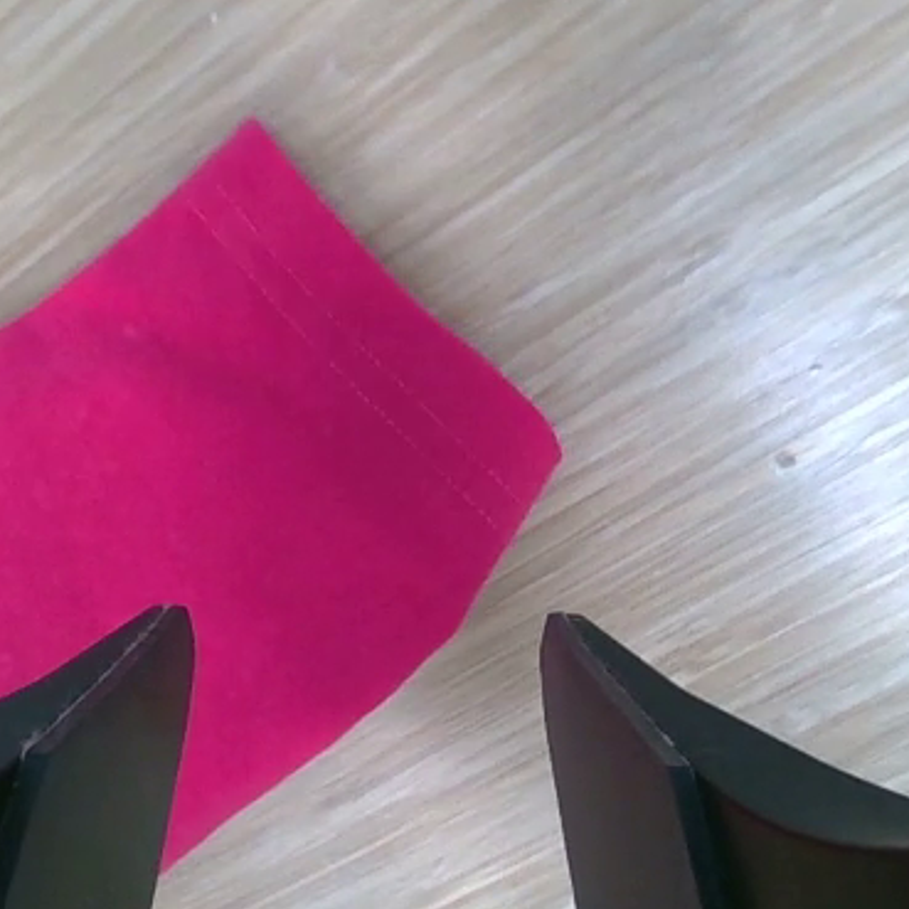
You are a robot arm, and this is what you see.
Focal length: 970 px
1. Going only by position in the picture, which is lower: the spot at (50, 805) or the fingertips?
The spot at (50, 805).
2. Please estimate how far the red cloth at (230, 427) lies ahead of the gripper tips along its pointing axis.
5.5 cm.
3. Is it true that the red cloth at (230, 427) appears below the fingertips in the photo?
No.
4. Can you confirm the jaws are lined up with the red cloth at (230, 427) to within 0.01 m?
No.
